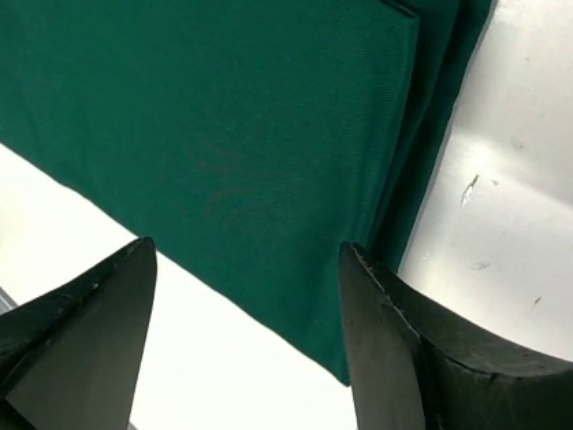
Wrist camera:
Prompt: What's the distance from my viewpoint to the surface at x=529, y=178? [mm] Tell me briefly.
Response: About 164 millimeters.

Prompt: Between the surface at x=368, y=295 and the surface at x=122, y=23, how much farther out is the latter? [mm] Tell me briefly.
Response: My estimate is 132 millimeters.

Prompt: From where this photo was taken, how far away is the surface at x=244, y=186? [mm] Tell me briefly.
Response: I'd say 233 millimeters.

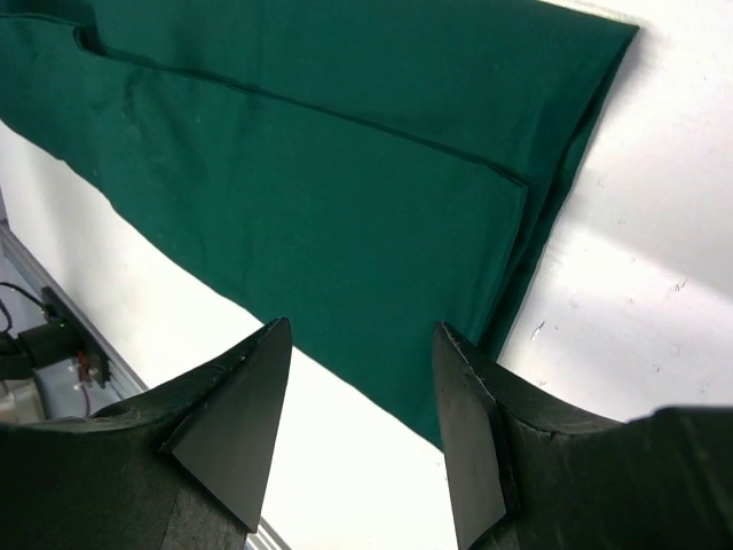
Prompt: What's the distance from my viewpoint to the surface at x=49, y=83? [mm] Tell me briefly.
Response: About 439 millimeters.

Prompt: From where this photo was taken, how far away is the surface at x=551, y=166? [mm] Tell me briefly.
Response: I'd say 182 millimeters.

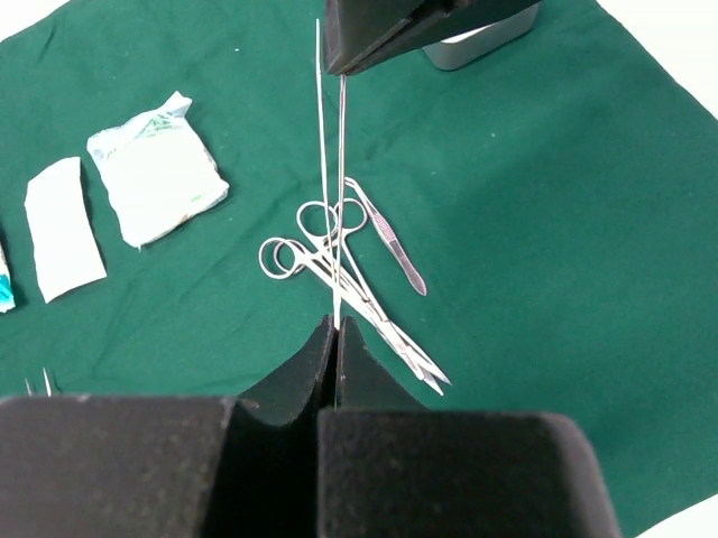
Prompt: What's the distance from my viewpoint to the surface at x=309, y=299? [mm] Tell me briefly.
Response: About 308 millimeters.

Prompt: From where this photo was taken, how far away is the surface at x=419, y=166? [mm] Tell me briefly.
Response: I'd say 323 millimeters.

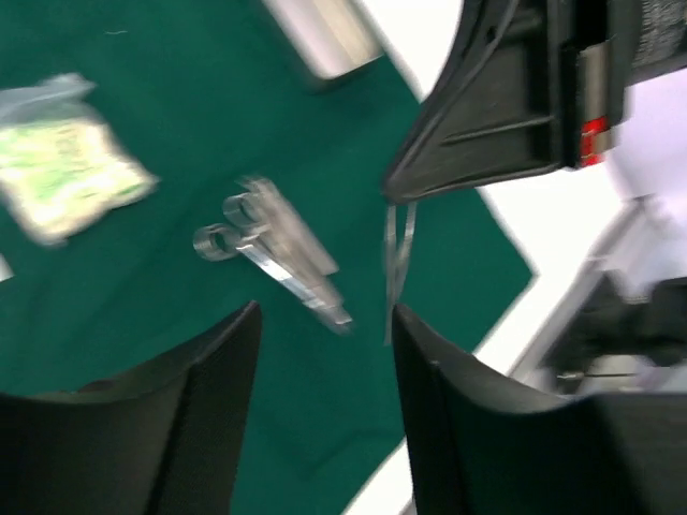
Prompt: What's the distance from my viewpoint to the surface at x=557, y=402? [mm] Tell me briefly.
Response: About 71 millimeters.

Prompt: From where this photo was taken, how far away is the surface at x=265, y=237? [mm] Tell me briefly.
Response: I'd say 372 millimeters.

